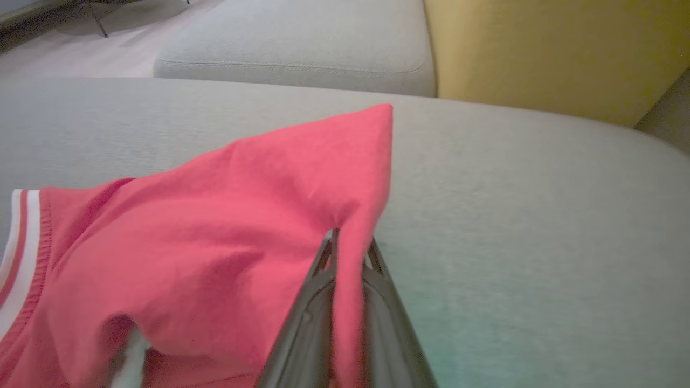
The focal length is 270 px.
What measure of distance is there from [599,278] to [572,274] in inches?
0.71

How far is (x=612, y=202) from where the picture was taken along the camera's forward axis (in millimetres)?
208

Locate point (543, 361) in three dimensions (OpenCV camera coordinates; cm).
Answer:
(10.4, 7.6, 13.5)

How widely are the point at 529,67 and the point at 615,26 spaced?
0.324 feet

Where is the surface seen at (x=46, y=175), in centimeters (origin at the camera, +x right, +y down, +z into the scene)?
(-25.6, -3.4, 21.5)

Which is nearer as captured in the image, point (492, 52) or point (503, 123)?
point (503, 123)

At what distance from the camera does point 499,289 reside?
15.8 cm

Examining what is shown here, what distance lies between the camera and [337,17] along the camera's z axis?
53.0cm

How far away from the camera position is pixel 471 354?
0.137 m

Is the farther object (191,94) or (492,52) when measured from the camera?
(492,52)

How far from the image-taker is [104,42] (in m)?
1.478

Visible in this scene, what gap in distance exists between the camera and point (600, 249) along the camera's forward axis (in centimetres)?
17.8

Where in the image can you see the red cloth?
[226,231]

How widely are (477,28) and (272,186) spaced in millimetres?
401

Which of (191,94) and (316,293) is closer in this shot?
(316,293)

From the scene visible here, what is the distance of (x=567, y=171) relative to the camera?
23.1 cm

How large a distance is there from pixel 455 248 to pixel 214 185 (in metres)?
0.151

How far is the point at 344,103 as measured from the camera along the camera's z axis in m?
0.301
